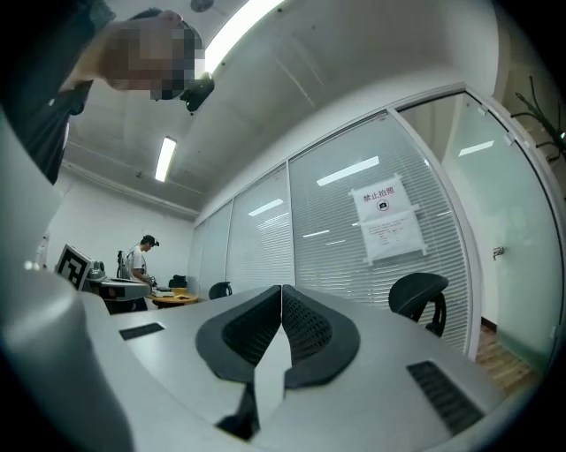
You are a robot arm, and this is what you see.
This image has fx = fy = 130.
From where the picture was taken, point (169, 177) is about 115.3 in away.
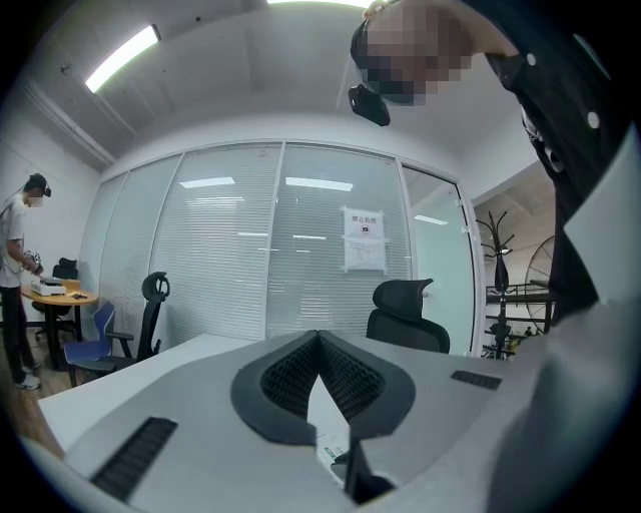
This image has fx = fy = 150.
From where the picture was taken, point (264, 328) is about 35.5 in away.
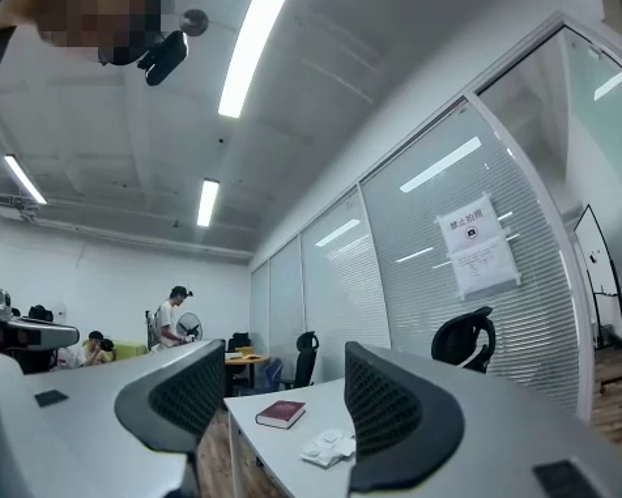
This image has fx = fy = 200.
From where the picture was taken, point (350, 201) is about 71.5 in away.
